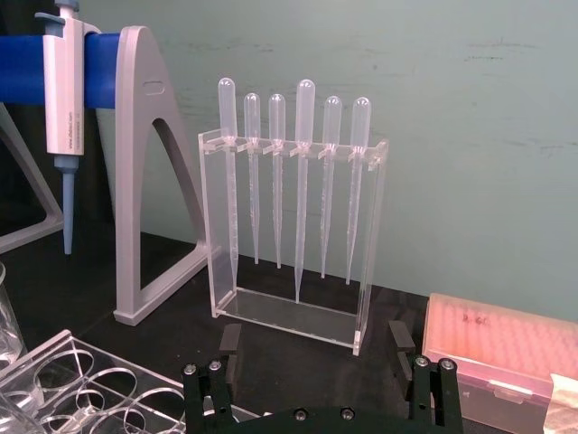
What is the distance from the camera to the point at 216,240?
358mm

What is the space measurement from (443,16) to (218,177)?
1.533 ft

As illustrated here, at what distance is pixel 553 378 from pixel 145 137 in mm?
380

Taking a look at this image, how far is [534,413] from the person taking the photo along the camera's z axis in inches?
9.82

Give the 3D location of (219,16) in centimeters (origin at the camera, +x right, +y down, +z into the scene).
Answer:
(-13.7, -40.1, 70.5)

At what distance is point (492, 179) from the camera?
0.601 metres

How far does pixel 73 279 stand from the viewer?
1.497 ft

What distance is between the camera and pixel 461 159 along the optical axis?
611mm

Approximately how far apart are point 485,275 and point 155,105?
2.092 ft

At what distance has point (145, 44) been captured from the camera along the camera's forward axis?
325 millimetres

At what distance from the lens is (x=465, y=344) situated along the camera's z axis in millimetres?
263

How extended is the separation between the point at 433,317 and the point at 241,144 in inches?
8.46

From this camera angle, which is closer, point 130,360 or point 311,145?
point 311,145

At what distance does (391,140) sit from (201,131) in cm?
43.3

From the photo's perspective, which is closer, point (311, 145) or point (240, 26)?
point (311, 145)

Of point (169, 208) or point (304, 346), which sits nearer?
point (304, 346)

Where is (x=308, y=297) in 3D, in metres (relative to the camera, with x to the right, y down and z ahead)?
(0.023, 0.092, 0.414)

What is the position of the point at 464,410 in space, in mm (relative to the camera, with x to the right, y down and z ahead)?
(135, 148, 271)

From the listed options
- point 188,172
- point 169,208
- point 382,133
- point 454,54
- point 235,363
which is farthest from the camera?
point 169,208

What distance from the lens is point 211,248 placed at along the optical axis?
356mm

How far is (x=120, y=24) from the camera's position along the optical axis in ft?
2.639

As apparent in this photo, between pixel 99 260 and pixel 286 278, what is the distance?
26.8 cm

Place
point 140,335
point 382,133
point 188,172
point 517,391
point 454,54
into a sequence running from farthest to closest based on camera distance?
point 382,133
point 454,54
point 188,172
point 140,335
point 517,391
